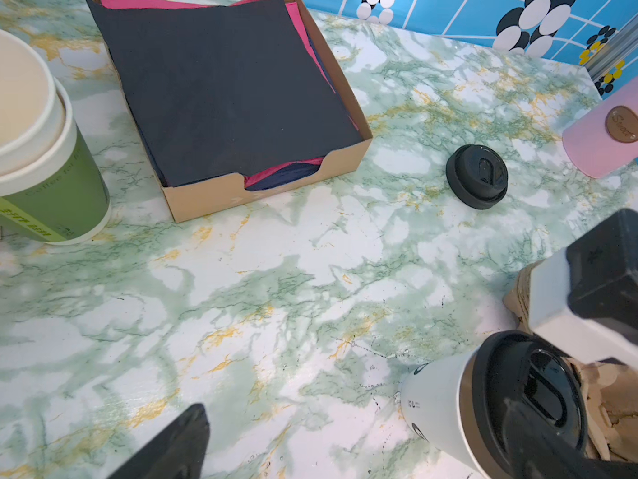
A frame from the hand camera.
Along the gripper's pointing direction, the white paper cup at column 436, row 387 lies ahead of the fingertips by 10 centimetres.
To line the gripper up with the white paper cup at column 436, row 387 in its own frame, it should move 7 centimetres right and 11 centimetres down.
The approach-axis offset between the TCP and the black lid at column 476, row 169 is 35 centimetres.
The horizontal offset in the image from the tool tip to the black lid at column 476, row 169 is 17 centimetres right.
